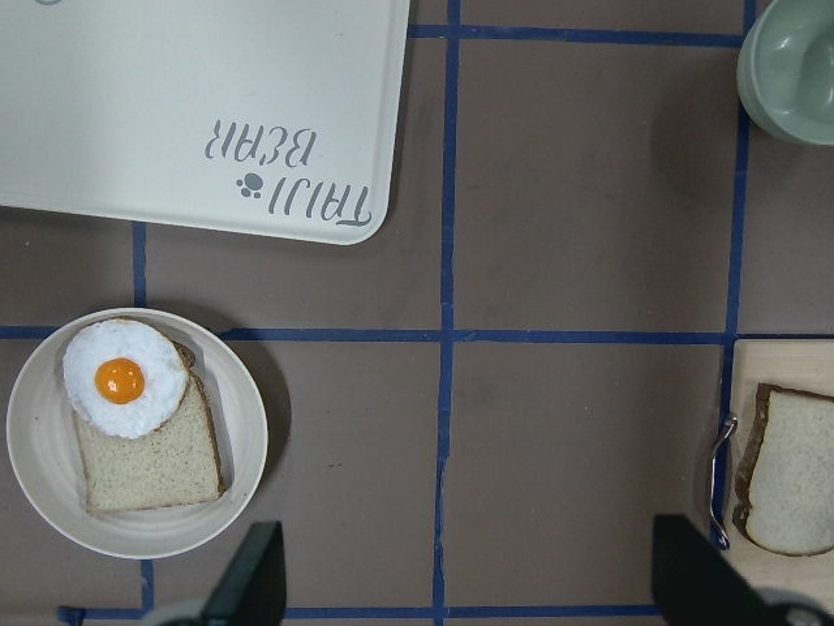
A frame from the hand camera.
From the lens, the plate @ (44,453) is about 481 mm away.
The side-to-side move that centers the gripper on the plate @ (44,453) is 311 mm to the left.
